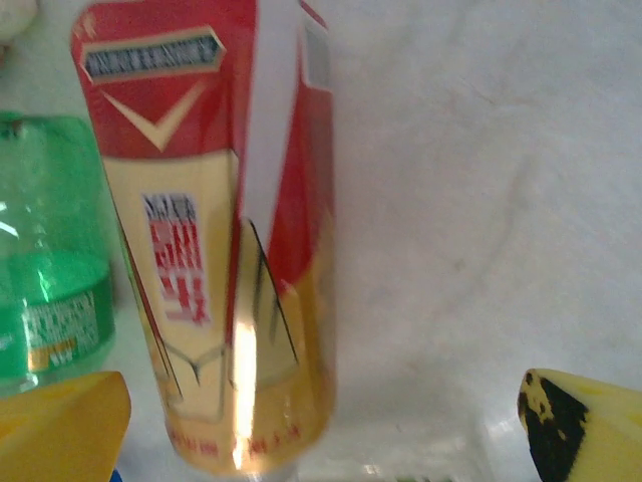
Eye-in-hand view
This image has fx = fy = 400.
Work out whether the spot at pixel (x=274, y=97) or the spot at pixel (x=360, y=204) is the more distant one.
The spot at pixel (x=360, y=204) is the farther one.
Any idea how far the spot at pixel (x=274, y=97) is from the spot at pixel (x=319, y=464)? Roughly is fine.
I'd say 18 cm.
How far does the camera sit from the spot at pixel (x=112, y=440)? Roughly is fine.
About 9 cm from the camera.
